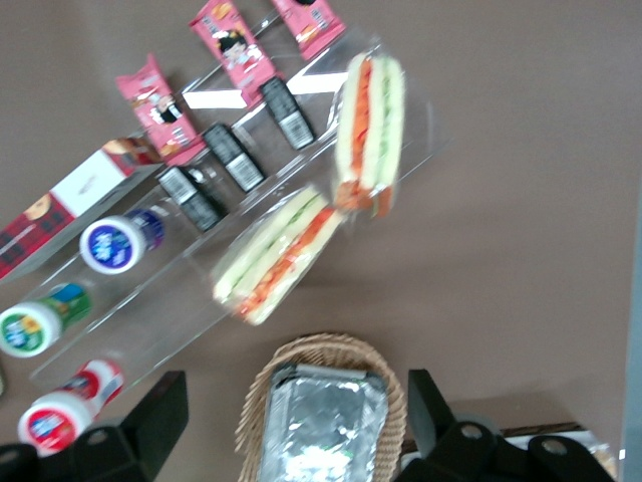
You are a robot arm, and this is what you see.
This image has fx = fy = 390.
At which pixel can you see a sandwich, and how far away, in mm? (x=371, y=131), 308 mm
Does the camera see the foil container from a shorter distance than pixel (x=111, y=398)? No
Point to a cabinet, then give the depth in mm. This image doesn't seem to have a cabinet in it.
